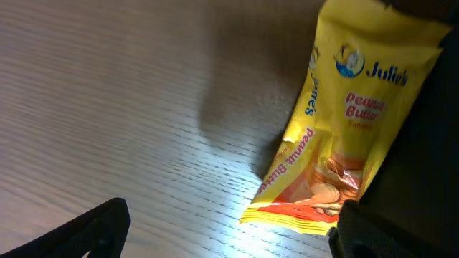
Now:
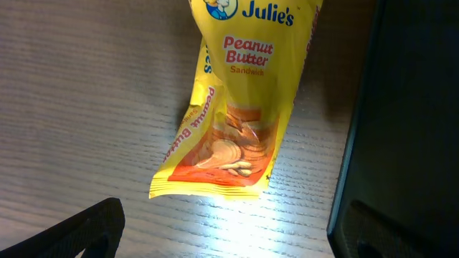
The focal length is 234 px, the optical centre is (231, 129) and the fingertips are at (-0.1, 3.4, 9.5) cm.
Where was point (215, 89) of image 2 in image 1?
[315, 131]
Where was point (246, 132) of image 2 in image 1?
[346, 179]
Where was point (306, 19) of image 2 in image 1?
[418, 82]
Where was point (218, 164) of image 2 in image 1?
[311, 203]
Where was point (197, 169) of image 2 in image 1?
[290, 204]
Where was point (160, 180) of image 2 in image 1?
[251, 210]
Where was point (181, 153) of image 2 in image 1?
[278, 187]
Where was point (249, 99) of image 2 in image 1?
[358, 151]
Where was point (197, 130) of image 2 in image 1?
[293, 167]
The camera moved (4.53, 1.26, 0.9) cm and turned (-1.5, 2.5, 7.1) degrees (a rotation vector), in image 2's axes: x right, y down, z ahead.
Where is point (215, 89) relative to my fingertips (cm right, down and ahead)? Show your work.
Match in image 1: (315, 131)
Lens distortion: small
Corrected for the turn = (315, 131) rotated by (1.5, -2.5, -7.1) degrees = (303, 115)
Parallax in x = 303 − 215 = 88 px
Pixels from centre = 303 − 231 = 72 px
Depth = (focal length × move right − pixels from centre × move ahead) ÷ parallax = (234 × 4.53 − 72 × 0.9) ÷ 88 = (1060.02 − 64.8) ÷ 88 = 995.22 ÷ 88 = 11.3 cm
Right of the camera = (x − centre x) × depth ÷ focal length = (215 − 231) × 11.3 ÷ 234 = -0.8 cm
Down from the camera = (y − centre y) × depth ÷ focal length = (89 − 129) × 11.3 ÷ 234 = -1.9 cm
Offset = (right, down, depth) − fingertips = (-0.8, -1.9, 11.3) − (-0.1, 3.4, 9.5) = (-0.7, -5.3, 1.8) cm
Would closing now pinch that exact spot? no
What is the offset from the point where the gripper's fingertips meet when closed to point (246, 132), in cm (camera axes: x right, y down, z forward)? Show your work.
Match in image 1: (346, 179)
Lens distortion: small
Corrected for the turn = (346, 179) rotated by (1.5, -2.5, -7.1) degrees = (338, 158)
Parallax in x = 338 − 246 = 92 px
Pixels from centre = 338 − 231 = 107 px
Depth = (focal length × move right − pixels from centre × move ahead) ÷ parallax = (234 × 4.53 − 107 × 0.9) ÷ 92 = (1060.02 − 96.3) ÷ 92 = 963.72 ÷ 92 = 10.5 cm
Right of the camera = (x − centre x) × depth ÷ focal length = (246 − 231) × 10.5 ÷ 234 = 0.7 cm
Down from the camera = (y − centre y) × depth ÷ focal length = (132 − 129) × 10.5 ÷ 234 = 0.1 cm
Offset = (right, down, depth) − fingertips = (0.7, 0.1, 10.5) − (-0.1, 3.4, 9.5) = (0.8, -3.3, 1.0) cm
Would closing now pinch that exact spot? no
